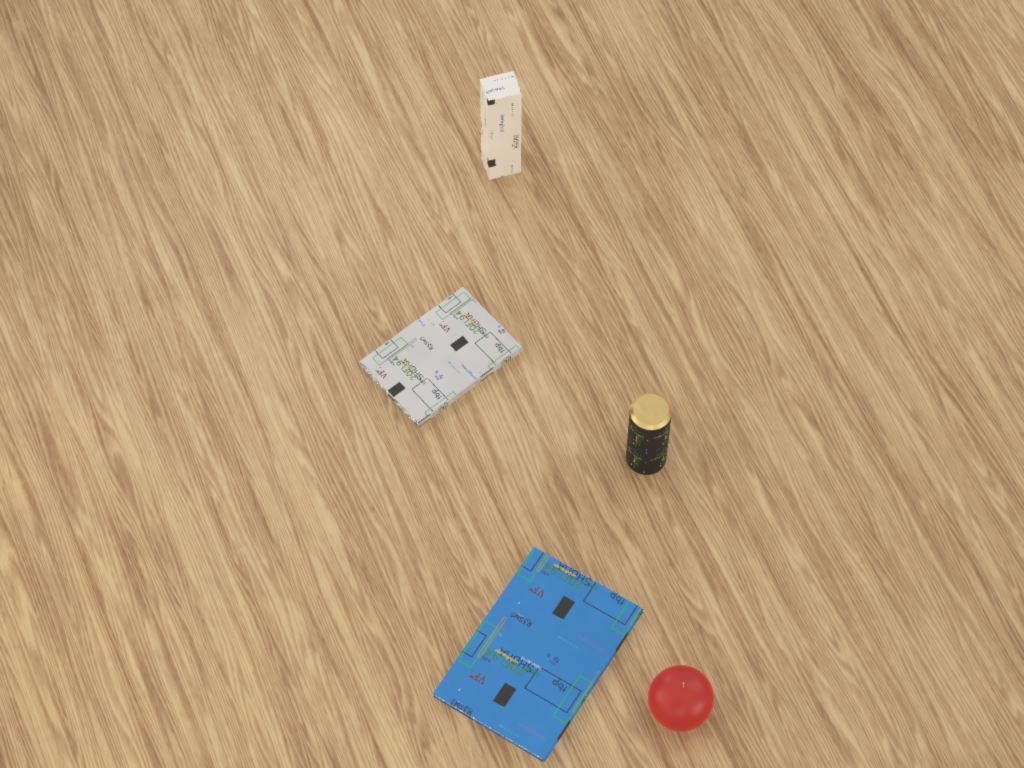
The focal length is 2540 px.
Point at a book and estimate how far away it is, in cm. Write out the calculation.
Position in the image: (538, 654)
Edges: (488, 728), (587, 577)
Span in pixels = sqrt((587 - 488)^2 + (728 - 577)^2) = 181 px
Real span ≈ 23.5 cm
Distance from the camera = focal length * real span / span in pixels = 2540 * 23.5 / 181 = 329.8 cm
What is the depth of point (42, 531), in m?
3.259
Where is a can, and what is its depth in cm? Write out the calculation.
Position in the image: (648, 433)
Edges: (628, 432), (668, 435)
Span in pixels = sqrt((668 - 628)^2 + (435 - 432)^2) = 40 px
Real span ≈ 5.1 cm
Distance from the camera = focal length * real span / span in pixels = 2540 * 5.1 / 40 = 323.9 cm
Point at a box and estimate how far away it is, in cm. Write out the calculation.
Position in the image: (501, 125)
Edges: (481, 125), (520, 125)
Span in pixels = 520 - 481 = 39 px
Real span ≈ 5.5 cm
Distance from the camera = focal length * real span / span in pixels = 2540 * 5.5 / 39 = 358.2 cm
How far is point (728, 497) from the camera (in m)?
3.284
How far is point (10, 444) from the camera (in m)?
3.320
